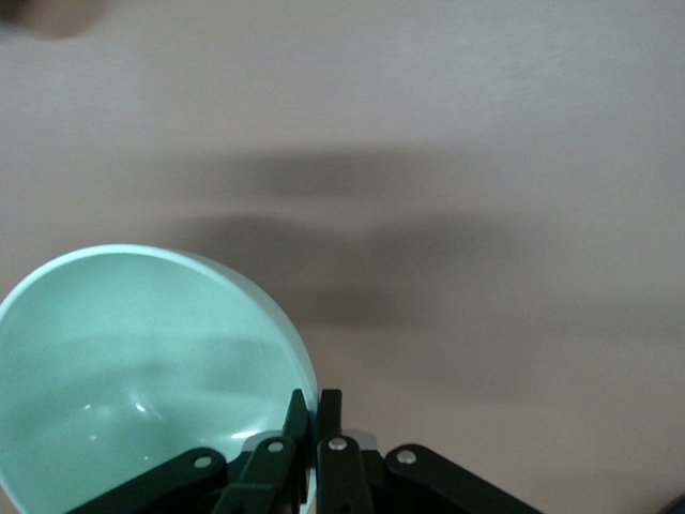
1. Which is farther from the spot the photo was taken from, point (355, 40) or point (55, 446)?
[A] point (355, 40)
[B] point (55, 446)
[A] point (355, 40)
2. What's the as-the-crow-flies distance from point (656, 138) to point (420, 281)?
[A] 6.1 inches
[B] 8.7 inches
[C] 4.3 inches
[A] 6.1 inches
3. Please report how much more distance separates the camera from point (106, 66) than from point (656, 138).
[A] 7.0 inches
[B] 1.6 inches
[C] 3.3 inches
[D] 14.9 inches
[B] 1.6 inches
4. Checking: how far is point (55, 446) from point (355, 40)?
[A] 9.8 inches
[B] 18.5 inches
[A] 9.8 inches
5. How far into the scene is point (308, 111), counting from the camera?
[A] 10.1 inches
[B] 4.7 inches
[A] 10.1 inches
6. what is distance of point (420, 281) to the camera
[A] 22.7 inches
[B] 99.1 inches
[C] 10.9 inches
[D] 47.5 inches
[C] 10.9 inches
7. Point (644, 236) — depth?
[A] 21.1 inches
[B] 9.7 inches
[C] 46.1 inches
[B] 9.7 inches
